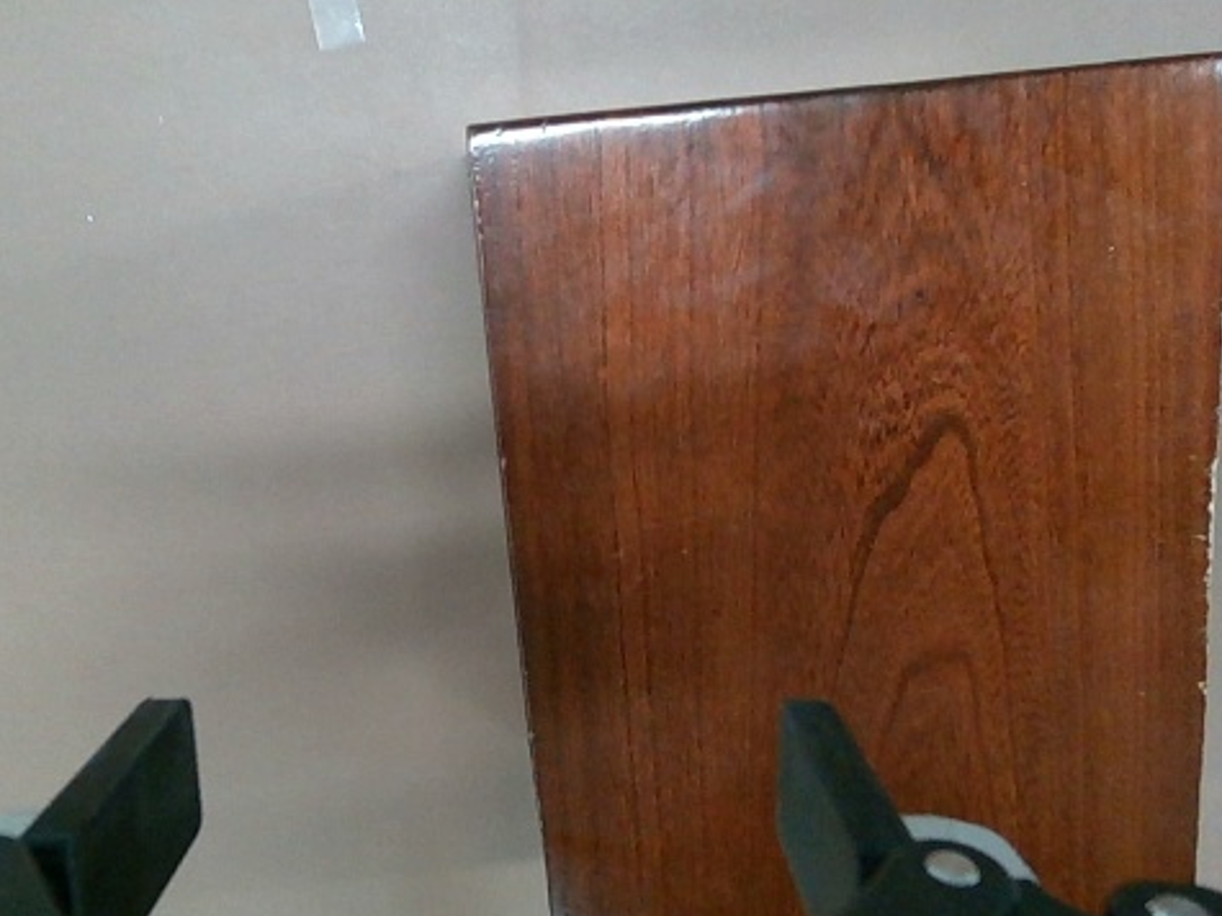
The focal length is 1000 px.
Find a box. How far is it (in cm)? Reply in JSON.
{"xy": [863, 531], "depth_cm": 35.3}
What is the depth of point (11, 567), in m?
0.563
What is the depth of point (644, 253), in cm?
33.0
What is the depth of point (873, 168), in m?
0.327
